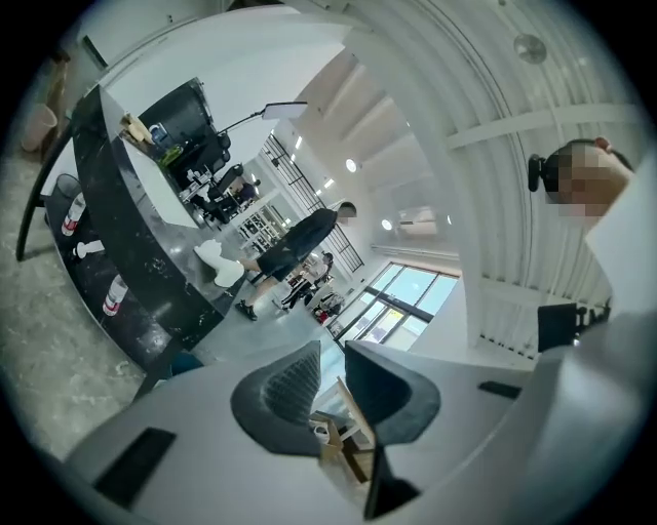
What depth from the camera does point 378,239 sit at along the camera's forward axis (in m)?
7.672

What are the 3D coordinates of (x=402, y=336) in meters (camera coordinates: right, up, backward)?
(2.265, -2.300, -4.346)

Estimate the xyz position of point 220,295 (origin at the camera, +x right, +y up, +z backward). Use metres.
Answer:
(-0.300, -0.087, -0.364)

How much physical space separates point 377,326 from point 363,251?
3747 mm

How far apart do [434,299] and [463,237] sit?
3810 millimetres

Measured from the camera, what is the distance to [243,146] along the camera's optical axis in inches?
106.41

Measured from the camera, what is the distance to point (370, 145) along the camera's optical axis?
5006 mm

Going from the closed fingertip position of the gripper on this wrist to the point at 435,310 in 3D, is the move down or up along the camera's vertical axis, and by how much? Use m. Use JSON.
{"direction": "down", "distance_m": 1.390}

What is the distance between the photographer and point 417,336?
4019mm

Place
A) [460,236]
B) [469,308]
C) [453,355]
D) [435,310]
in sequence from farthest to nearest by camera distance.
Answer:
1. [435,310]
2. [453,355]
3. [469,308]
4. [460,236]

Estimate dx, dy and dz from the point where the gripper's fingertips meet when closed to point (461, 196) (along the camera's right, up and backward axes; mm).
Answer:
(1371, 769, -1160)

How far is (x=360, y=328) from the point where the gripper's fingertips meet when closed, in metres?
6.092

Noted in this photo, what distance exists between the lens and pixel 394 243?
22.671 feet

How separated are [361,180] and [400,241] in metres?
3.252

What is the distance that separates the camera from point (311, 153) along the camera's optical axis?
18.057ft

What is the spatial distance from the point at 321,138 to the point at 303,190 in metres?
2.285

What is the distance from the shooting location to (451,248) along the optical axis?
186.67 inches

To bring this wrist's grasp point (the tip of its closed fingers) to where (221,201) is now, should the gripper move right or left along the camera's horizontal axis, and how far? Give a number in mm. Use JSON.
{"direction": "left", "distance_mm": 1578}

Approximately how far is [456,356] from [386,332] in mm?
2426

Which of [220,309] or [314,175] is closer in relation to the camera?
[220,309]

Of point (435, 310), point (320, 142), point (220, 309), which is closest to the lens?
point (220, 309)

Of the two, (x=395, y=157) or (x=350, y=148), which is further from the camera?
(x=350, y=148)

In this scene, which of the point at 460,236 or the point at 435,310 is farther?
the point at 435,310

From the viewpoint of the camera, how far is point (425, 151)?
1.213m

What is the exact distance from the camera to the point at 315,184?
240.01 inches

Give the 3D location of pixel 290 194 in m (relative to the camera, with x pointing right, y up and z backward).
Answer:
(-1.613, 2.766, -5.719)

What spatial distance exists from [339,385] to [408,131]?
623.0 cm
